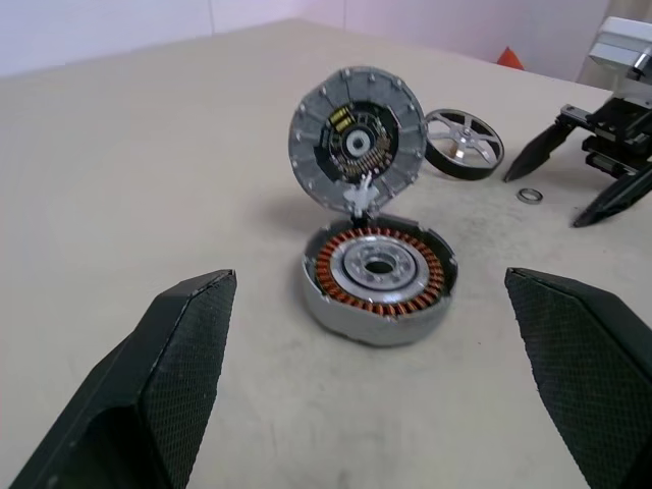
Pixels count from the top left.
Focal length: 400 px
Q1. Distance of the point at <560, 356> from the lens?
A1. 8.0 cm

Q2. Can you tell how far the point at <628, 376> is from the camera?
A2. 6.1 cm

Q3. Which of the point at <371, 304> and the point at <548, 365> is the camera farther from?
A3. the point at <371, 304>

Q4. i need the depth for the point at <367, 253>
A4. 22.3 cm

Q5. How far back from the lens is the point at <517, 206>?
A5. 31.7 cm

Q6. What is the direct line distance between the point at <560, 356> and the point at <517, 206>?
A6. 26.5 cm

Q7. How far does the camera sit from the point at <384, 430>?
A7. 17.5 cm

